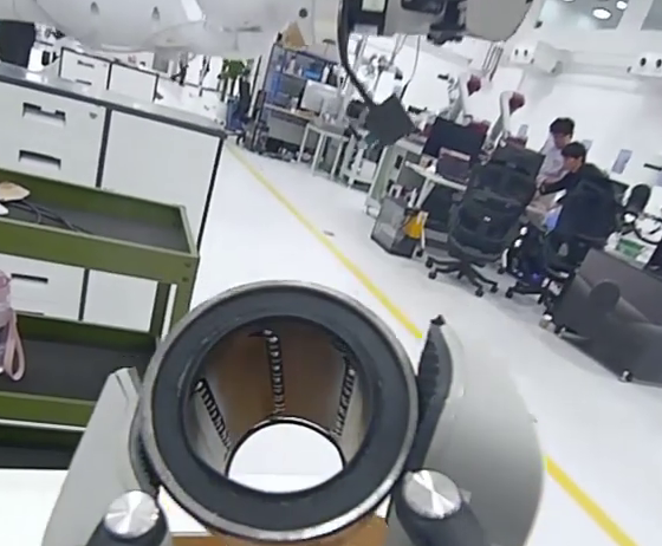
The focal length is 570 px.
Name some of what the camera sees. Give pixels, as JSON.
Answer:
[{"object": "bearing", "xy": [272, 434]}]

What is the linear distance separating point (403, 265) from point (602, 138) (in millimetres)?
3635

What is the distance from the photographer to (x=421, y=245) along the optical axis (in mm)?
4408

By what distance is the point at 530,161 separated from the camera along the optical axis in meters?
4.212

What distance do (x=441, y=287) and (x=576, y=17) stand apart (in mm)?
4604

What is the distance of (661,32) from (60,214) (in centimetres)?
705.6

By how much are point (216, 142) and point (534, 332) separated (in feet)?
8.189

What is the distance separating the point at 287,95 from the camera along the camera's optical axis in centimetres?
628.2

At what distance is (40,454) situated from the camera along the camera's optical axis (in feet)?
3.787

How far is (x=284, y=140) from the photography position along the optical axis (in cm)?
637.0

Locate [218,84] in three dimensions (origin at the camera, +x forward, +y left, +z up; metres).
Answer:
(6.458, 1.270, 2.017)

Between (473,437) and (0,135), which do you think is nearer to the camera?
(473,437)

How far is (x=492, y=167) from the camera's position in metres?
4.215

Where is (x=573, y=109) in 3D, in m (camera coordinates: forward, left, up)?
(6.696, -2.652, 1.793)

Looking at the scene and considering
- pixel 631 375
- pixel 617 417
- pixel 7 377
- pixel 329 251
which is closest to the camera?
pixel 7 377

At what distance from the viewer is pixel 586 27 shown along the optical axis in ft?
22.404

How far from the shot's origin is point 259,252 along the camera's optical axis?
11.526ft

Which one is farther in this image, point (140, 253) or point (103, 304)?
point (103, 304)
